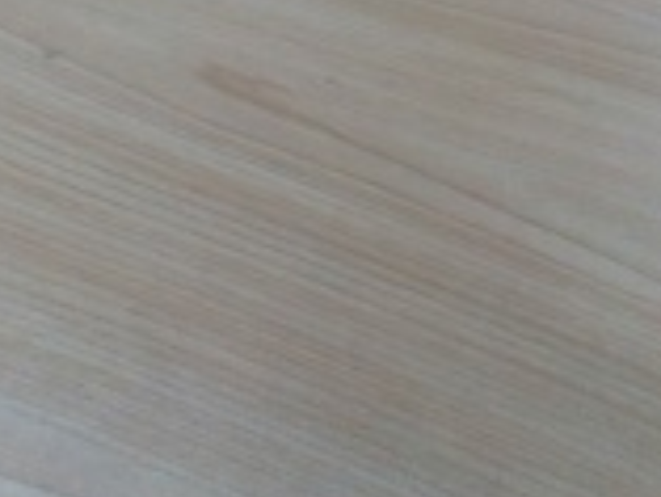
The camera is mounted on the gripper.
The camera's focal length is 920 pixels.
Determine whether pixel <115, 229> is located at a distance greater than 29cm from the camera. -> no
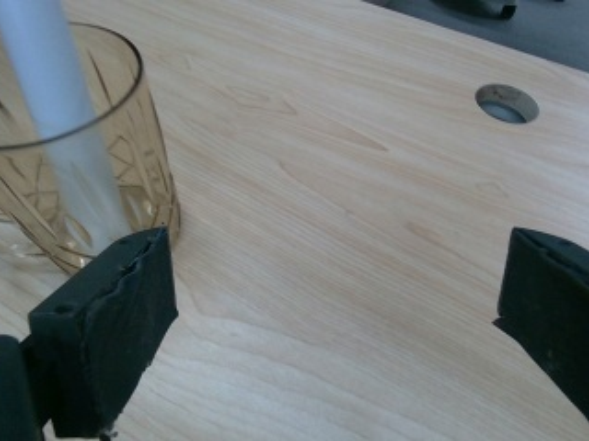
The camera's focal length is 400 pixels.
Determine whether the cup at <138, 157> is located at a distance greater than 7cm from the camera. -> yes
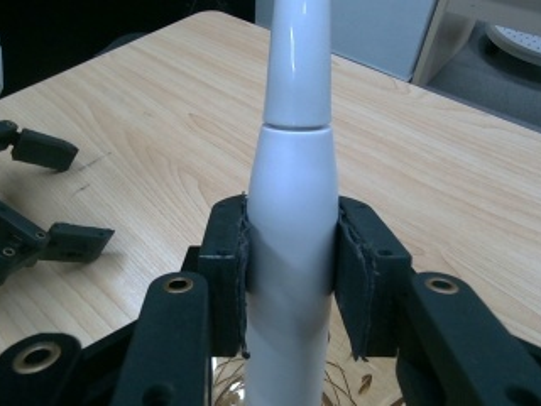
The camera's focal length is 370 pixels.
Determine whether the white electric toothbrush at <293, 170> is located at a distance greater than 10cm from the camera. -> no
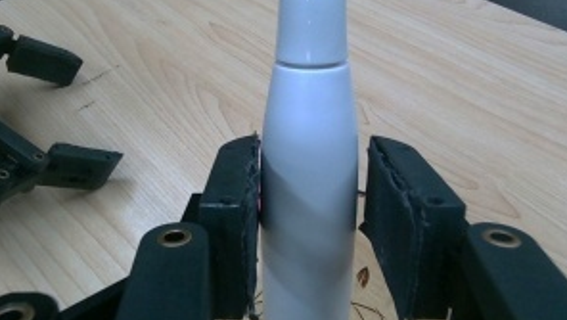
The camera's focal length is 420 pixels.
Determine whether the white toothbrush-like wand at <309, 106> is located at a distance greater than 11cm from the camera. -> no
